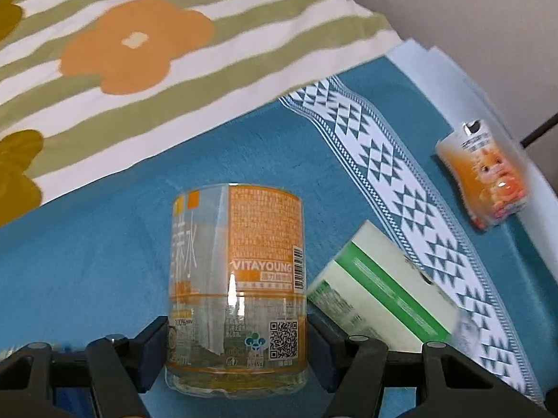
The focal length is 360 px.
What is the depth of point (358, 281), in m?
0.182
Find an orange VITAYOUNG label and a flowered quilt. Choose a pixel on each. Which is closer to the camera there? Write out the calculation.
Orange VITAYOUNG label: at (264, 216), depth ≈ 13.1 cm
Flowered quilt: at (131, 46), depth ≈ 55.7 cm
Depths: 13.1 < 55.7
Closer: orange VITAYOUNG label
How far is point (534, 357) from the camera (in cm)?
22.3
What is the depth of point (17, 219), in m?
0.265
